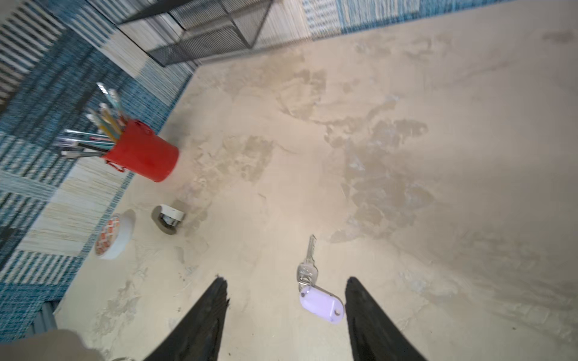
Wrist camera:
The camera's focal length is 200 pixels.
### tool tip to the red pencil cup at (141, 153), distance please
That's about 44.5 cm.

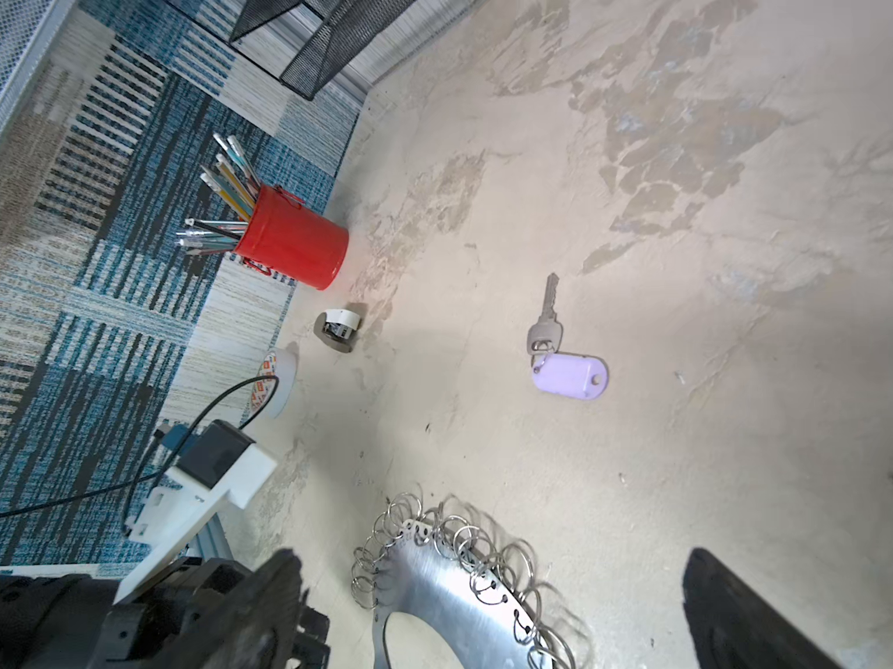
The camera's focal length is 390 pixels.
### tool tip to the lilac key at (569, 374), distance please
That's about 14.6 cm.

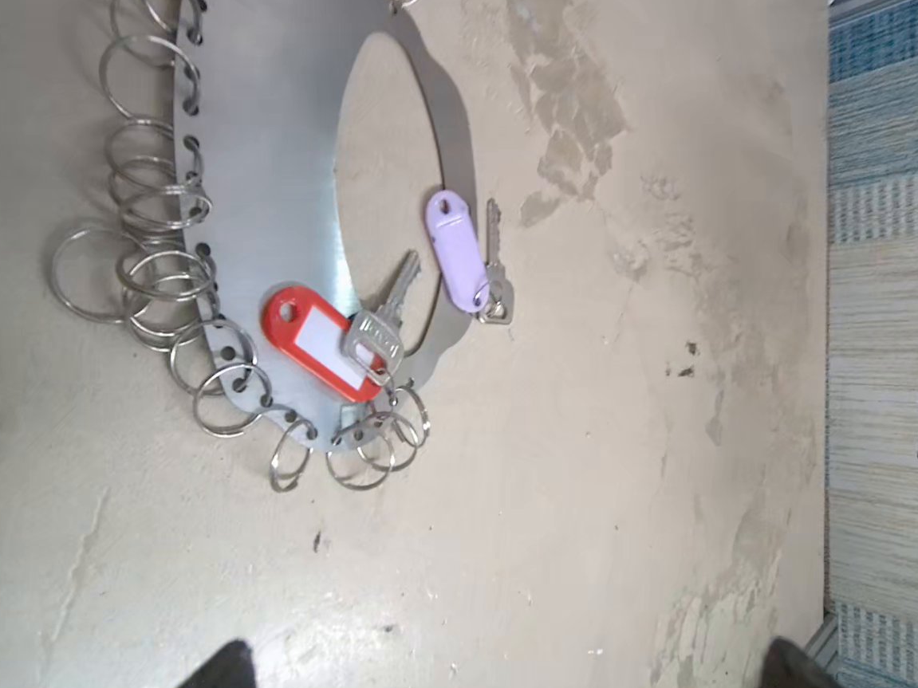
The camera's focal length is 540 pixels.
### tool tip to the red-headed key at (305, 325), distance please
That's about 12.4 cm.

